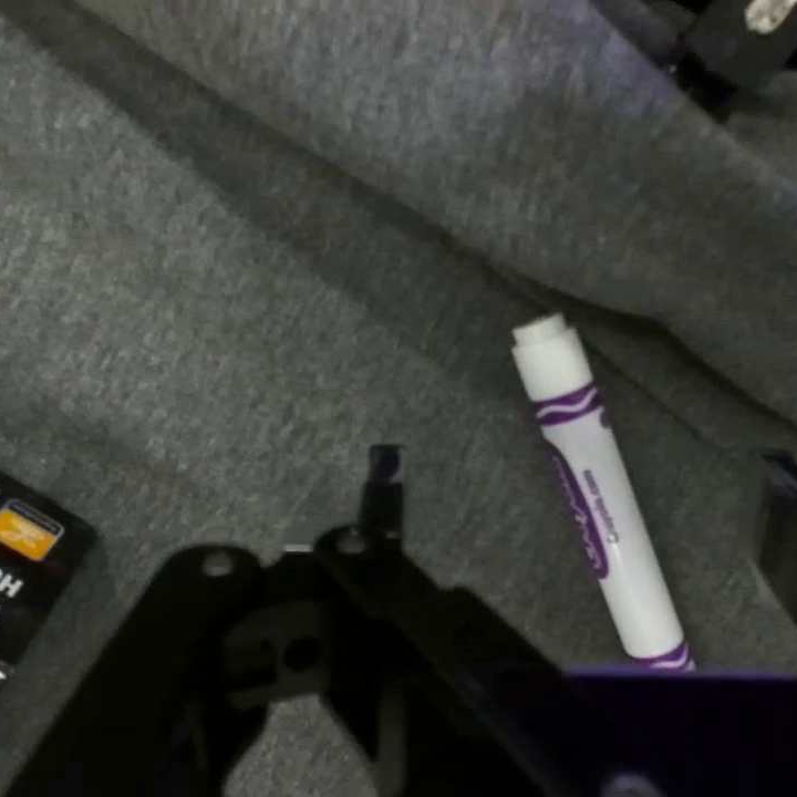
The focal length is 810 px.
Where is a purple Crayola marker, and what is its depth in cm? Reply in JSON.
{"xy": [600, 498], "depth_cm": 18.9}
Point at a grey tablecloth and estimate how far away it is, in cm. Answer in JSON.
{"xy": [194, 320], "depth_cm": 19.2}
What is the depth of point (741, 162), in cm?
15.2
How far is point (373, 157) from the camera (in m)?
0.161
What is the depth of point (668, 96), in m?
0.151
